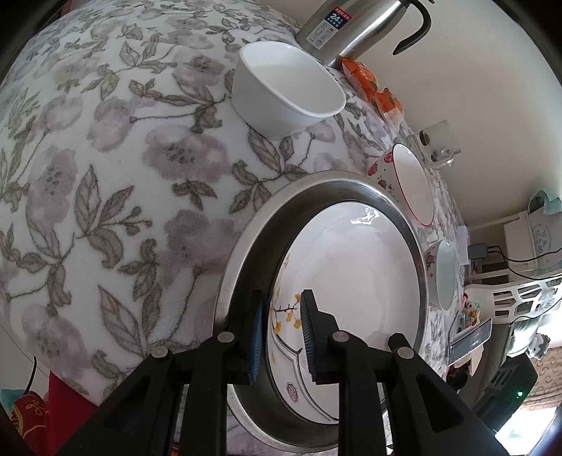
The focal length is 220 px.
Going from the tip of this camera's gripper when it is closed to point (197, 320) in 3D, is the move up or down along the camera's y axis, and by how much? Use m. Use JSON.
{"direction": "down", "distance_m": 0.024}

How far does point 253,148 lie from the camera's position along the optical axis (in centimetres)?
19.1

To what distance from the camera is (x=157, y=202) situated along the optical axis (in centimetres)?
14.2

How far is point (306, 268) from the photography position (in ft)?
0.502

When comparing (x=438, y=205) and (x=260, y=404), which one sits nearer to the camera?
(x=260, y=404)

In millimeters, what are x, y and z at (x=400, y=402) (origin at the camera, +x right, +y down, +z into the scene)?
(38, 51, 45)

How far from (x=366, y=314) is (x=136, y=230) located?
8.20 inches

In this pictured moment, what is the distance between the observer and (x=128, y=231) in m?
0.129

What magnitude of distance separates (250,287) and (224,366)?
0.046 m

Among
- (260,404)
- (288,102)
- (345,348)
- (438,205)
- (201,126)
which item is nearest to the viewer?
(345,348)

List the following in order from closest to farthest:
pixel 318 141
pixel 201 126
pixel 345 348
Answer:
pixel 345 348, pixel 201 126, pixel 318 141

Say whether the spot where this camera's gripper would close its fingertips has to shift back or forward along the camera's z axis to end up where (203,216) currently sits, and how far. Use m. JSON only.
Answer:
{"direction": "forward", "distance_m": 0.028}

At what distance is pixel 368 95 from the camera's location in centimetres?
30.6

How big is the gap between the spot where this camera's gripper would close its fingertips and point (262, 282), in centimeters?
2.8

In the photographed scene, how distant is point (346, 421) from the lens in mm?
39

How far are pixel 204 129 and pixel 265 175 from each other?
2.88 inches

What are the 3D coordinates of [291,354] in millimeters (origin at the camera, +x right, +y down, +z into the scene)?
(8, 76, 130)

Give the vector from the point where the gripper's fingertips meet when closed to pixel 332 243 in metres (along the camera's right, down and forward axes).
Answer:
(0.042, -0.033, 0.036)

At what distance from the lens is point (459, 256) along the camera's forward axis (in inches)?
18.13

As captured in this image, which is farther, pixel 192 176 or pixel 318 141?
pixel 318 141

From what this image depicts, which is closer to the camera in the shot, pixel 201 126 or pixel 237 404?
pixel 237 404

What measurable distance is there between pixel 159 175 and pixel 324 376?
169mm

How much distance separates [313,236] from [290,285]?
3.8 cm

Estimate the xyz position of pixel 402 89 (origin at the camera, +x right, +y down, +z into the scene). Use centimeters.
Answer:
(30.6, -38.2, 37.6)

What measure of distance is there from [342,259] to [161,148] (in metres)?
0.179

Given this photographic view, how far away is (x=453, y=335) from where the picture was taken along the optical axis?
1.259ft

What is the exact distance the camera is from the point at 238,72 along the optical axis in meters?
0.140
